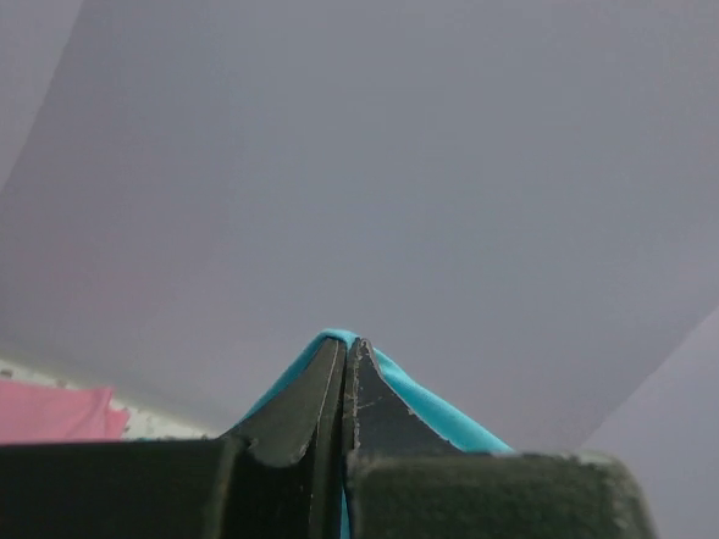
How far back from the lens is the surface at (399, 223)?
0.765 m.
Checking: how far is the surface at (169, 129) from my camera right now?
0.666 m.
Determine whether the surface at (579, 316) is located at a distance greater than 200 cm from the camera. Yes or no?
No.
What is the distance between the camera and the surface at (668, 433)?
0.911 m.
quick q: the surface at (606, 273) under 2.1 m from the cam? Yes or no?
Yes.
